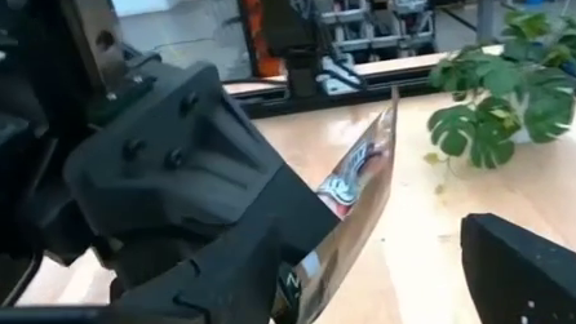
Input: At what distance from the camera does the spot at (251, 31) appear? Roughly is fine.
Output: 264 cm
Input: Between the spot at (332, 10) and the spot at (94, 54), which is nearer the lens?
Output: the spot at (94, 54)
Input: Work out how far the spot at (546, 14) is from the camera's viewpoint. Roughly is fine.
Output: 41 cm
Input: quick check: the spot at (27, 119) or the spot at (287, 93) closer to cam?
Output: the spot at (27, 119)
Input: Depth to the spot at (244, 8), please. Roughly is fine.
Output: 258 cm
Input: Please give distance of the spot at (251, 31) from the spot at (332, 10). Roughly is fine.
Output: 67 cm
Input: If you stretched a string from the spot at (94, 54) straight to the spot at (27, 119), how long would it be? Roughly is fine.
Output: 3 cm
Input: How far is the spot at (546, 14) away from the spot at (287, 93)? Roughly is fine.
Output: 36 cm
